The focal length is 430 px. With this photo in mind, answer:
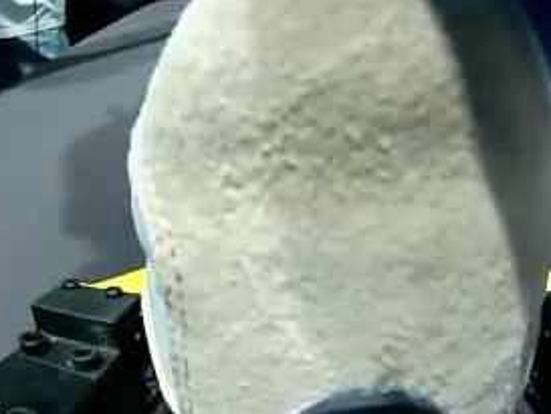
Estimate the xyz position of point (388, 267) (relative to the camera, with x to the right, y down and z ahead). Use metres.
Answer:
(0.013, 0.008, 0.051)

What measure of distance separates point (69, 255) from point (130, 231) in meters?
0.033

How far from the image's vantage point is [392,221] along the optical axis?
1.97 inches

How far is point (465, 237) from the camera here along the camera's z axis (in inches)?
1.98

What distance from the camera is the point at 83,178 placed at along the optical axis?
0.241 metres

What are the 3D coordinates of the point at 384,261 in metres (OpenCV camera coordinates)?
(0.013, 0.007, 0.051)

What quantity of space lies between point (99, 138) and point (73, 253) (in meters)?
0.127

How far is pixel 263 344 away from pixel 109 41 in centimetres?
60.6

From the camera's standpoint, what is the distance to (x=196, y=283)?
0.187ft

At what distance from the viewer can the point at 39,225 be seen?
0.669 ft

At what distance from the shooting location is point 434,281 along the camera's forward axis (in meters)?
0.051

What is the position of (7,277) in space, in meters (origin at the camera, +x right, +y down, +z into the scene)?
(-0.125, 0.040, 0.171)

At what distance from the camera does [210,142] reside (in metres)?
0.053

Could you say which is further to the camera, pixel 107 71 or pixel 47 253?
pixel 107 71

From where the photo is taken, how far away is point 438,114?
0.047 m

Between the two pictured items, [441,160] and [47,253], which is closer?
[441,160]

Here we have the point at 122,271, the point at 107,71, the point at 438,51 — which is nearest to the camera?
the point at 438,51

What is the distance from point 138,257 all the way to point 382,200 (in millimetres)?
155

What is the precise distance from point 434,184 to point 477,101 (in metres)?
0.011

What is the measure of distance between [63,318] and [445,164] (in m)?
0.076

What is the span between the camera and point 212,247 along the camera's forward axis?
56 millimetres

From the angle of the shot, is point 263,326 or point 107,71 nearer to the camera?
point 263,326

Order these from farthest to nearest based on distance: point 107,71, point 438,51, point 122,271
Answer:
point 107,71
point 122,271
point 438,51
